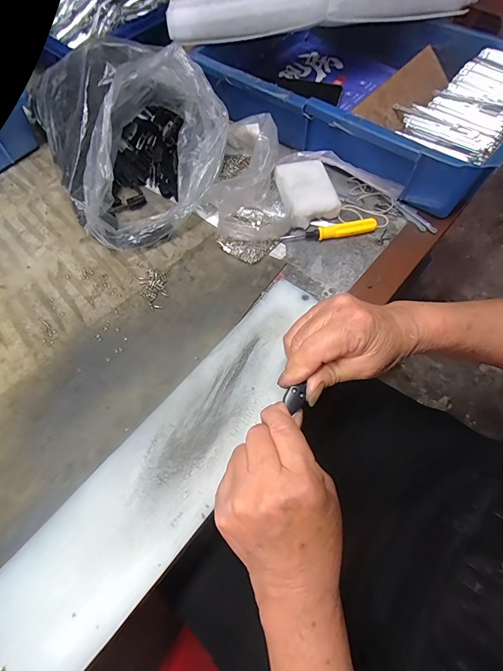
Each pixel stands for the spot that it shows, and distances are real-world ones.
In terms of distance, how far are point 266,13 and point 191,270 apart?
1.178 feet

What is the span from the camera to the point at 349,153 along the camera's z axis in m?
0.41

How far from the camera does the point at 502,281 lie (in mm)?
1077

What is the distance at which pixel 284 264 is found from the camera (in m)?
0.38

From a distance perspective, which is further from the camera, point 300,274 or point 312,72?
point 312,72

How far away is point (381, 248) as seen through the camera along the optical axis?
0.39 meters

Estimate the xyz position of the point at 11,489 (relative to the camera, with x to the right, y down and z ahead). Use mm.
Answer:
(-202, 130, 278)

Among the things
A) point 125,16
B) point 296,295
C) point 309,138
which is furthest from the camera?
point 125,16

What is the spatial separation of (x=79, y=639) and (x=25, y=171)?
527 mm

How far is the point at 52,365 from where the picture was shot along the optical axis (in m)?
0.33

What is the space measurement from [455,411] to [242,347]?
0.84m

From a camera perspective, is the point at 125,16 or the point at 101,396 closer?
the point at 101,396

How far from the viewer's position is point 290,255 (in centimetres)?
39.0

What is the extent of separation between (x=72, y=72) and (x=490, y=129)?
51.6 cm

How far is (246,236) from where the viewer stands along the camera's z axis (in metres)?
0.38

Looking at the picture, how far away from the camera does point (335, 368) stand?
0.24m

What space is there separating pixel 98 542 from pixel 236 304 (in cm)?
24.0

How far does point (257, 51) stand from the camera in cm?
53.1

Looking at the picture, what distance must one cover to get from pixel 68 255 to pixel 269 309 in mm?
249

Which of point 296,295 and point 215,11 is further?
point 215,11

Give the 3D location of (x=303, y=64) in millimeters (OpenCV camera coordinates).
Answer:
(86, -455, 560)

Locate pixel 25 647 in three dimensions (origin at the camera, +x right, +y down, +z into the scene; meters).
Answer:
(-0.154, 0.212, 0.225)

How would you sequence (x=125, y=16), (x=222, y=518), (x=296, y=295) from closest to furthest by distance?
(x=222, y=518), (x=296, y=295), (x=125, y=16)
